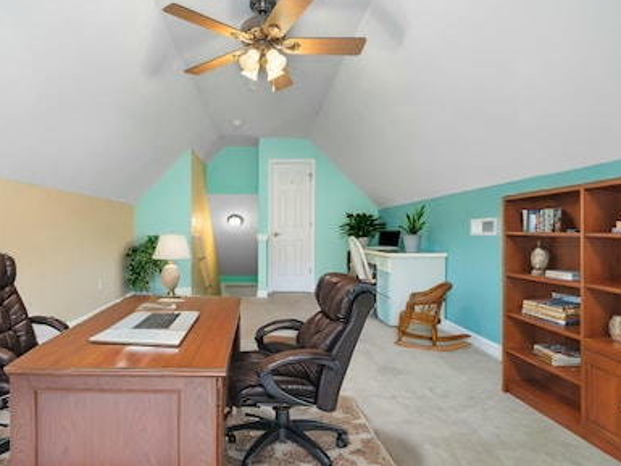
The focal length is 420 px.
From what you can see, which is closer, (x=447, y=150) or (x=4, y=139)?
(x=4, y=139)

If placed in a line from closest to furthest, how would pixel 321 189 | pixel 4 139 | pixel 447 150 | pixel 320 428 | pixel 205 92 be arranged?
pixel 320 428 < pixel 4 139 < pixel 447 150 < pixel 205 92 < pixel 321 189

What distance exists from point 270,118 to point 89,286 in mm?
3463

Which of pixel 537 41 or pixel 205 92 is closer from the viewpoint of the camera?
pixel 537 41

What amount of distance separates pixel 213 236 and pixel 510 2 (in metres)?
6.93

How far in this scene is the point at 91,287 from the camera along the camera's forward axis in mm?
4887

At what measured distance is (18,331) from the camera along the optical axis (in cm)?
210

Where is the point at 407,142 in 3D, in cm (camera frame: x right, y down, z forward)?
(101, -98, 482)

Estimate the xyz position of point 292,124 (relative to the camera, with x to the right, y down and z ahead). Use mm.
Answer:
(-330, -1679, 6604)

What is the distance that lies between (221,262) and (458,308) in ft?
17.8

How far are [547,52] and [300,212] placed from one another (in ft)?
16.9

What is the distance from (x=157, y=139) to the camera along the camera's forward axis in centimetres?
509

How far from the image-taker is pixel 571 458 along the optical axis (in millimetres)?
2378

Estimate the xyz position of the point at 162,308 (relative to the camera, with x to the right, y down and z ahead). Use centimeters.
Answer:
(-86, 44, 229)

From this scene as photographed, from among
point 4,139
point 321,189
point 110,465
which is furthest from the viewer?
point 321,189

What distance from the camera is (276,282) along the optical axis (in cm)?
748

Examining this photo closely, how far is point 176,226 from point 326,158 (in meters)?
2.86

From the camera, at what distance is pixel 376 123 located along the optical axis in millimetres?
4939

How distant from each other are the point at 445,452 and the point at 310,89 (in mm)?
4103

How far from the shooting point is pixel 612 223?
278cm

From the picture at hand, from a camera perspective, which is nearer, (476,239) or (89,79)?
(89,79)

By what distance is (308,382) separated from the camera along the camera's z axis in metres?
2.04

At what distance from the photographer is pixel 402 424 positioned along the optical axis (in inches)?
104
